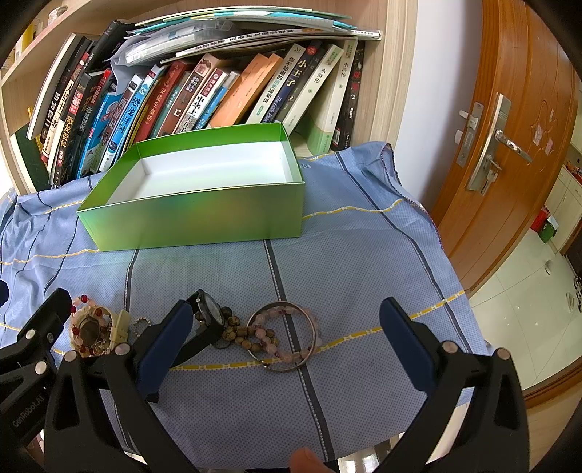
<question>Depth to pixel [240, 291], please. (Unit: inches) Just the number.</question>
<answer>8.2</answer>
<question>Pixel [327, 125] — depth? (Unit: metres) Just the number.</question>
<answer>0.367</answer>
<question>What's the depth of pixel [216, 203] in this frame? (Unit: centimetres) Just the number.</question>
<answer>20.8</answer>
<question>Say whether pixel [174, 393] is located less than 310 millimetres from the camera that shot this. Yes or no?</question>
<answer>Yes</answer>
